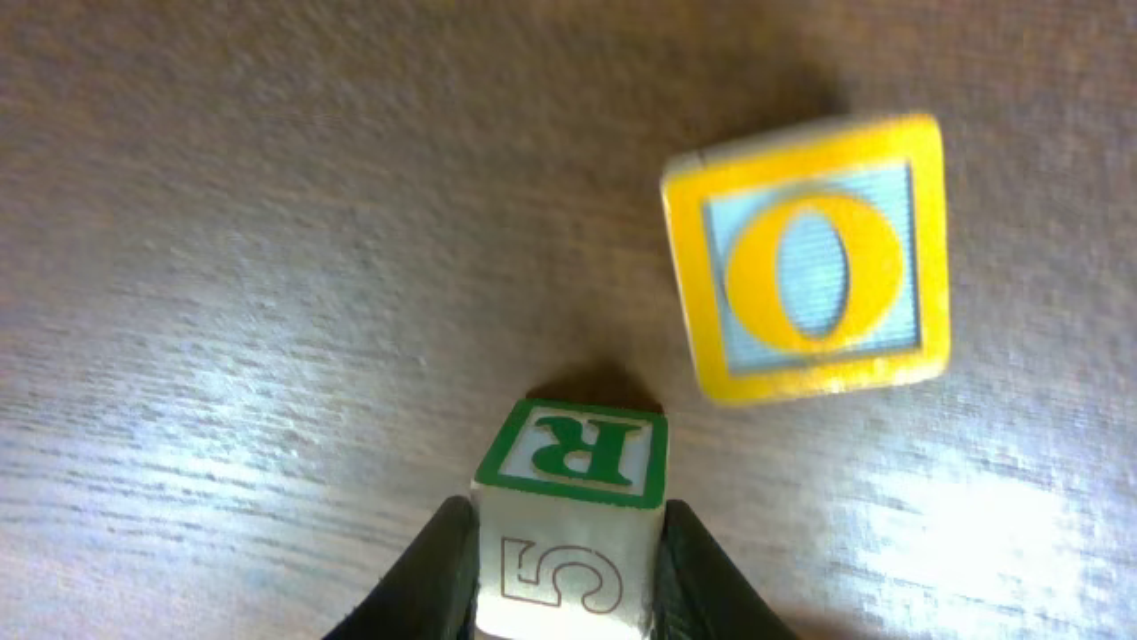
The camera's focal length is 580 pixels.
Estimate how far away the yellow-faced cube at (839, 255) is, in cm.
6.9
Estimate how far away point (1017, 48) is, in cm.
8.4
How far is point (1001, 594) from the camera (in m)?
0.11
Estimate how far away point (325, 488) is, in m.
0.13
